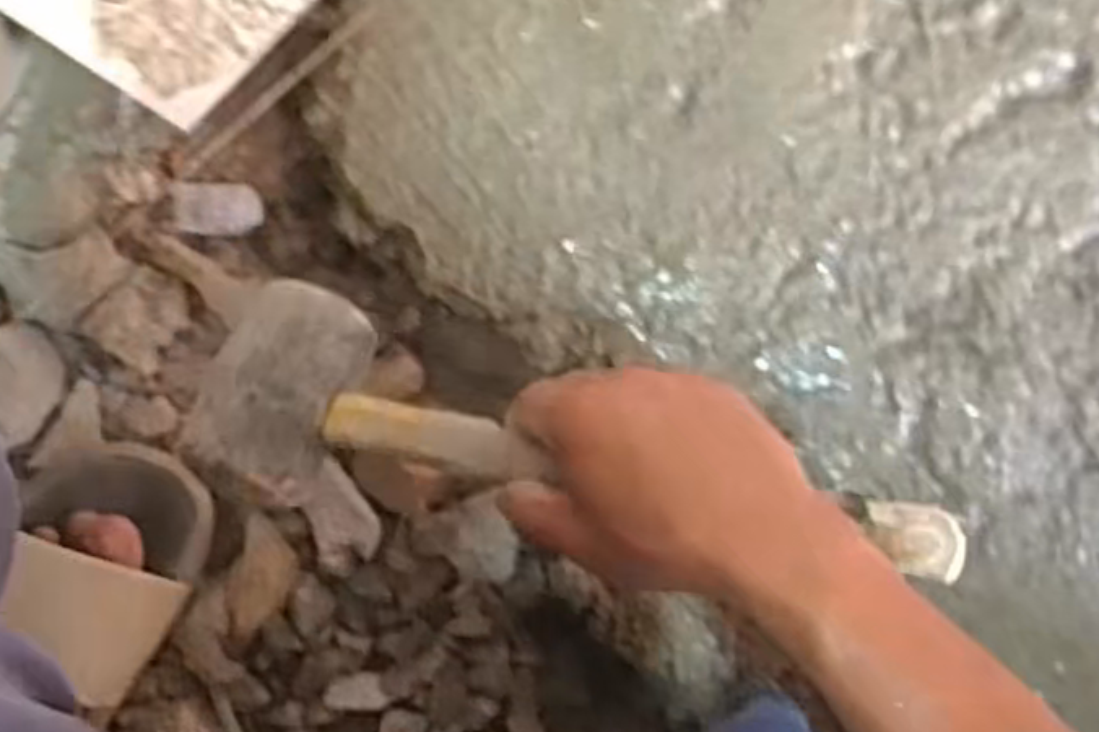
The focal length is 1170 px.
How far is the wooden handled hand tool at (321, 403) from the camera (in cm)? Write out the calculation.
Opposite edges: (233, 325), (958, 582)
Physical span across the view ≈ 29.8 cm
Span in pixels = sqrt((958 - 233)^2 + (582 - 325)^2) = 769 px
Distance from the camera = focal length * physical span / span in pixels = 1170 * 29.8 / 769 = 45.3 cm
